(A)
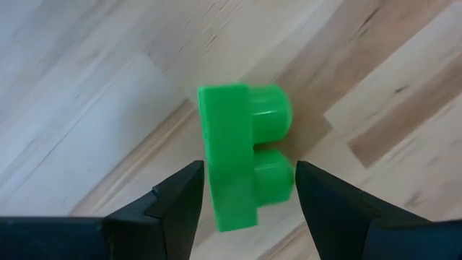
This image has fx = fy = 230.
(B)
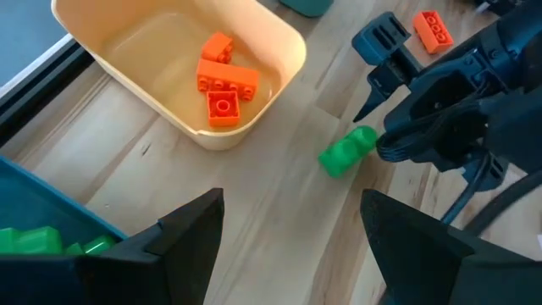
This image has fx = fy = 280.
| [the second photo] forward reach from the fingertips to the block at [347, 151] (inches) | 7.3 |
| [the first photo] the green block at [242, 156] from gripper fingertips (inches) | 0.6 |
